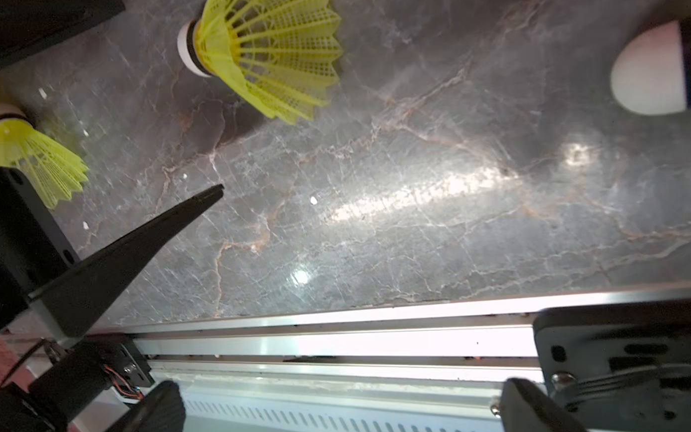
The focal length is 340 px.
<question>closest to cam between the spot at pixel (621, 223) and the spot at pixel (125, 416)?</question>
<answer>the spot at pixel (125, 416)</answer>
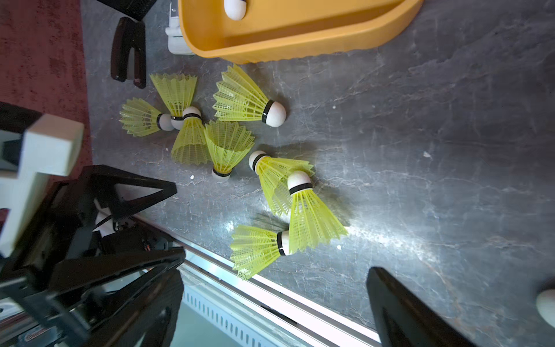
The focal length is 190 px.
<question>closest to cam between the spot at pixel (212, 26) and the spot at pixel (445, 112)?</question>
<answer>the spot at pixel (445, 112)</answer>
